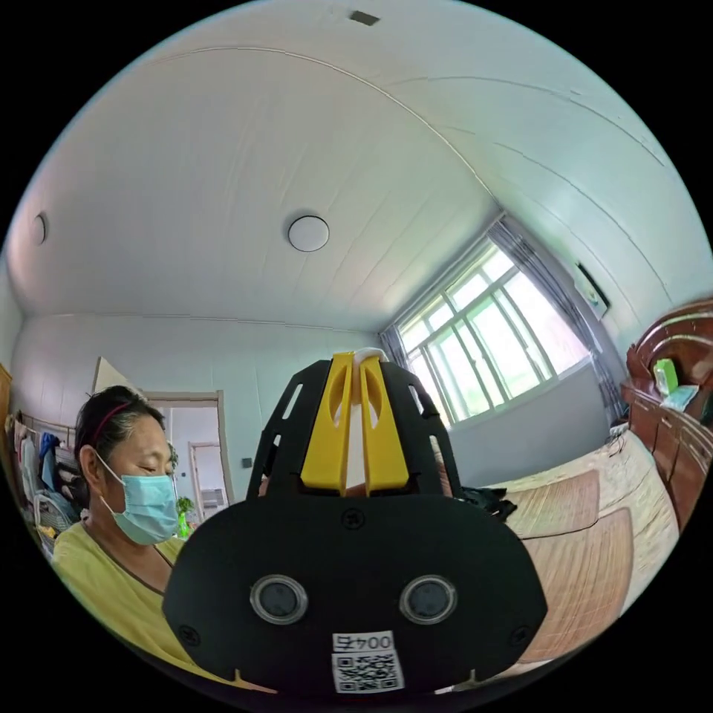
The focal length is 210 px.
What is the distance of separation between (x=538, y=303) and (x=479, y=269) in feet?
2.982

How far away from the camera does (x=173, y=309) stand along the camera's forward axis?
6.454ft

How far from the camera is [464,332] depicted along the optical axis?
2.616 m

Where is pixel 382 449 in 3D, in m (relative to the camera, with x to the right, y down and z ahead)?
(0.009, 0.031, 0.068)

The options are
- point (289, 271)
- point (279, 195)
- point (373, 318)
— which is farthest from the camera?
point (373, 318)

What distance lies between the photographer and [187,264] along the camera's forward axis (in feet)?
5.079

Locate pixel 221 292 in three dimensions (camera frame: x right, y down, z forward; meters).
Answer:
(-1.550, -0.794, 2.037)

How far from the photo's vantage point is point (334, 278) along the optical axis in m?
2.308

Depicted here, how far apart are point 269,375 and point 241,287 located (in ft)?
3.723

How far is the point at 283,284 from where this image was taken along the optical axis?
2.206m

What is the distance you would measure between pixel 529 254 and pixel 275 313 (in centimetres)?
322.8

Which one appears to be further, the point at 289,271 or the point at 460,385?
the point at 460,385

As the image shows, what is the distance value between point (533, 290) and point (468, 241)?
3.274ft

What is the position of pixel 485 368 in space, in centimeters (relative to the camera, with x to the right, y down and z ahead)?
(166.1, 9.2, 234.0)

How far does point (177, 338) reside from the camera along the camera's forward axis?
206.3 cm

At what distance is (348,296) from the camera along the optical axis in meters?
2.653

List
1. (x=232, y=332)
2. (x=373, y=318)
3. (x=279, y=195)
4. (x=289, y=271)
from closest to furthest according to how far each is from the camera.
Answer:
(x=279, y=195), (x=289, y=271), (x=232, y=332), (x=373, y=318)

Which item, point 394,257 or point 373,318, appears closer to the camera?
point 394,257

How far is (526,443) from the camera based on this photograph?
5.648 feet

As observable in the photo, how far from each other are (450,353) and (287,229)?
2.563m

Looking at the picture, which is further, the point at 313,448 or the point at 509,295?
the point at 509,295

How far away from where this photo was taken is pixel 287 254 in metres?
1.849

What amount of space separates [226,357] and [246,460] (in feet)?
4.177
